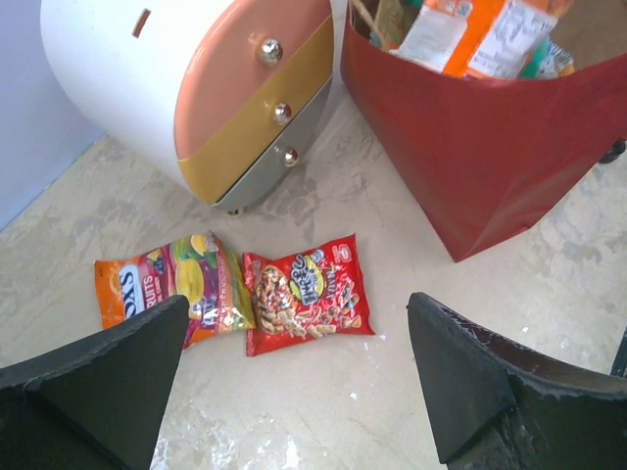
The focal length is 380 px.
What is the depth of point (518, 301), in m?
0.45
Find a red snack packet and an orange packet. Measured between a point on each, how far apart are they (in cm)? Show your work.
Red snack packet: pixel (308, 294), depth ≈ 41.5 cm
Orange packet: pixel (458, 38), depth ≈ 35.0 cm
Gap in the image plane ≈ 28.3 cm
Depth gap = 41.5 − 35.0 = 6.5 cm
Distance = √(gap in the image plane² + depth gap²) = √(28.3² + 6.5²) = 29.0 cm
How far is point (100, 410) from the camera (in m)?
0.09
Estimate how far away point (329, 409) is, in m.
0.41
